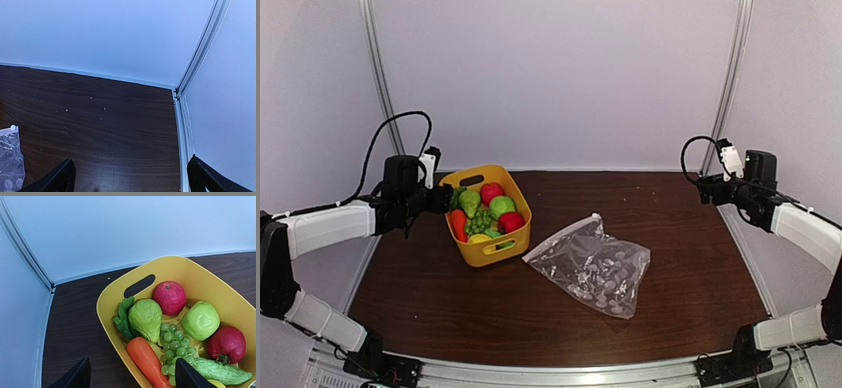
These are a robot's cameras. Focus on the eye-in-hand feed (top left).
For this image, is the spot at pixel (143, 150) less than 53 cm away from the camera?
yep
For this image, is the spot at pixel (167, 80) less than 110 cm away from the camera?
yep
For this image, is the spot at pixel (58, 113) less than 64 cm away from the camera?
yep
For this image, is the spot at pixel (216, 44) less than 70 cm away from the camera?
yep
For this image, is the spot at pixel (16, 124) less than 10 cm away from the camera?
nope
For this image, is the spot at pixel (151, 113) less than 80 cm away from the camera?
yep
